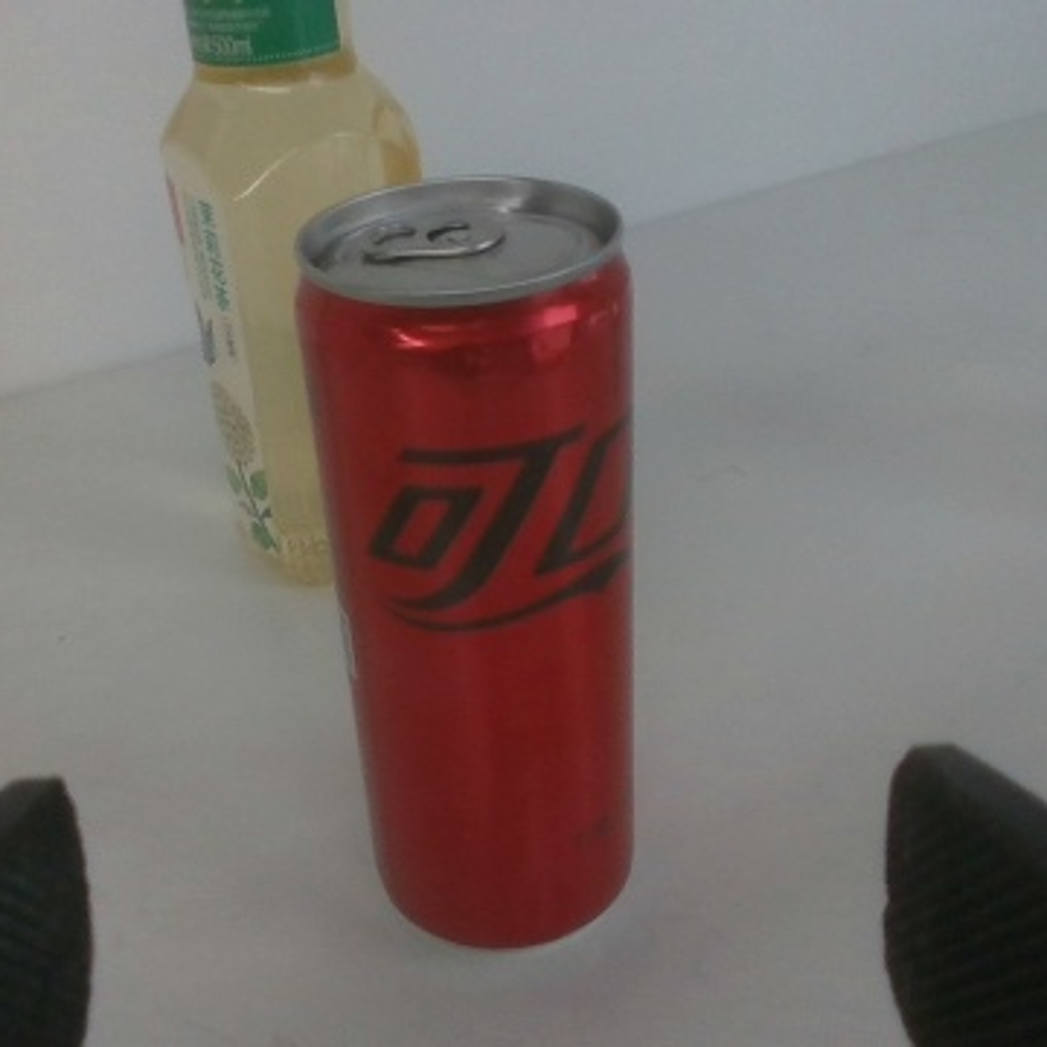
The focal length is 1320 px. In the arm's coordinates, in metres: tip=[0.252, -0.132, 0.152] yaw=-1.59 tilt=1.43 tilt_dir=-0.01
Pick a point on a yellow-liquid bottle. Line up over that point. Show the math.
Yellow-liquid bottle: pixel (271, 277)
Where the gripper would land: below the image
Gap right in the image ≈ -0.051 m
Gap up in the image ≈ 0.240 m
Image right, in the arm's axes = (cos(yaw), sin(yaw)) = (cos(-1.59), sin(-1.59)) = (-0.019, -1.000)
Image up, in the arm's axes = (-sin(yaw), cos(yaw)) = (1.000, -0.019)
Move = gap right × image right + gap up × image up = -0.051 × (-0.019, -1.000) + 0.240 × (1.000, -0.019) = (0.241, 0.046) m
New position = tip + move = (0.252, -0.132) + (0.241, 0.046) = (0.493, -0.086) m
Length of the move = √(0.241² + 0.046²) = 0.245 m
Lined up before the move (within 0.02 m)? 0.245 ≥ 0.02, so no
